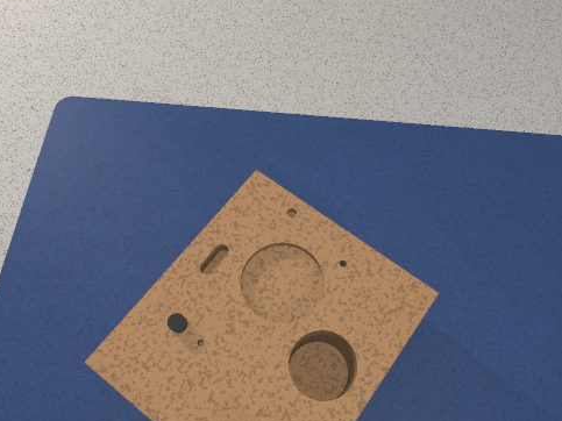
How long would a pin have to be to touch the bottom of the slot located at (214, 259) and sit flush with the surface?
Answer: 1 cm
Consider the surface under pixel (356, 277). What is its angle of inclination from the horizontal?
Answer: 0°
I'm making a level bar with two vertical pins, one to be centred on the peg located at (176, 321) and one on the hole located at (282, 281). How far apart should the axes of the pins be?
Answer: 7 cm
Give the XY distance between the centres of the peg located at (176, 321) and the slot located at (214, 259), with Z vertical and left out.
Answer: 4 cm
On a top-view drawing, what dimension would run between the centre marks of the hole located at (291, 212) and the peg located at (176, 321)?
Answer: 10 cm
